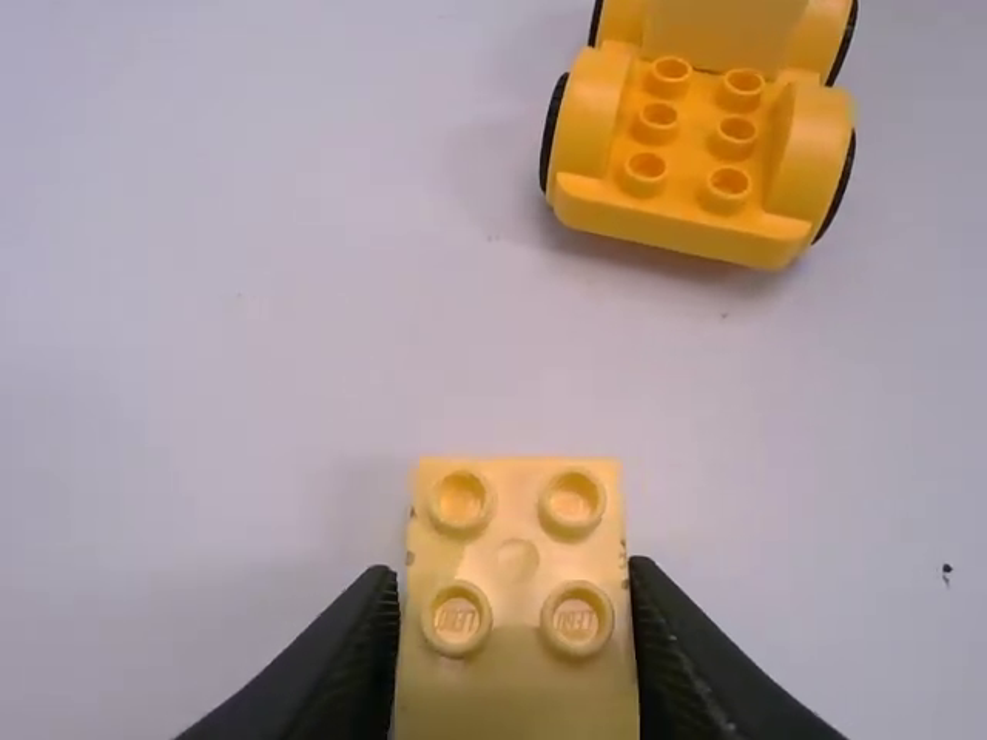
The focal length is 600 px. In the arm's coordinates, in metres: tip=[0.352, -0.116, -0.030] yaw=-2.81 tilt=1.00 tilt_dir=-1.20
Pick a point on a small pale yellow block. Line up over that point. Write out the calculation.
Small pale yellow block: at (515, 557)
Spot straight below the gripper: (509, 594)
Gap right in the picture ≈ 0.001 m
Gap up in the picture ≈ 0.004 m
Picture right, in the arm's axes = (cos(yaw), sin(yaw)) = (cos(-2.81), sin(-2.81)) = (-0.946, -0.326)
Picture up, in the arm's axes = (-sin(yaw), cos(yaw)) = (0.326, -0.946)
Move = gap right * picture right + gap up * picture up = 0.001 * (-0.946, -0.326) + 0.004 * (0.326, -0.946) = (0.000, -0.004) m
New position = tip + move = (0.352, -0.116) + (0.000, -0.004) = (0.352, -0.120) m
Distance to move = sqrt(0.000^2 + (-0.004)^2) = 0.004 m
Lined up to begin with (within 0.02 m)? 0.004 < 0.02, so yes
